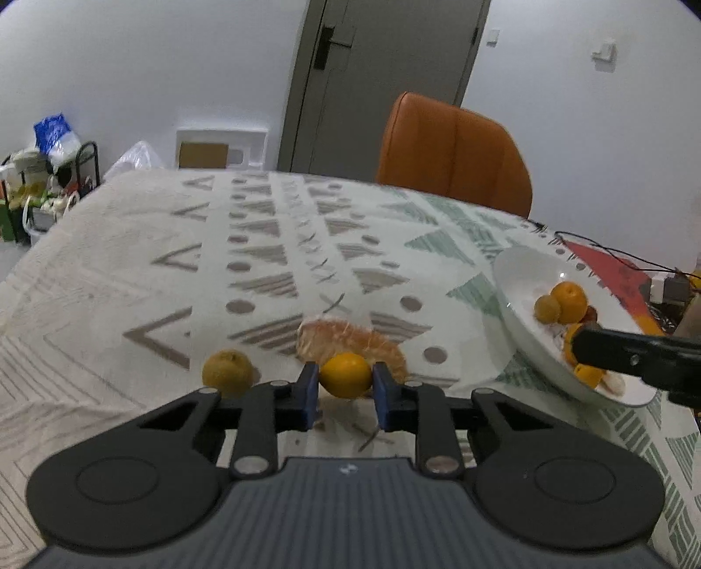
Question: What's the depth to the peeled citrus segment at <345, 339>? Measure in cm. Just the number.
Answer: 19

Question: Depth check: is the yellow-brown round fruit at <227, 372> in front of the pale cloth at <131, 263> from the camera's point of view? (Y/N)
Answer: Y

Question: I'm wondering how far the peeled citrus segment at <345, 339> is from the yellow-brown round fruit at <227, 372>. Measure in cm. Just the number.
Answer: 7

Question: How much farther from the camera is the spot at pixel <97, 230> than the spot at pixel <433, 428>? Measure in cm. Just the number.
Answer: 16

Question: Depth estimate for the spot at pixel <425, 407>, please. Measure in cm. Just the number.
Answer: 9

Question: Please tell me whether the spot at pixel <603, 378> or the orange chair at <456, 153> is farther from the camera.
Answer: orange chair at <456, 153>

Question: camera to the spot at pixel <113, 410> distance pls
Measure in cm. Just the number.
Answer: 13

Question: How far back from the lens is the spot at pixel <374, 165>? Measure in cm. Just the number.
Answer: 164

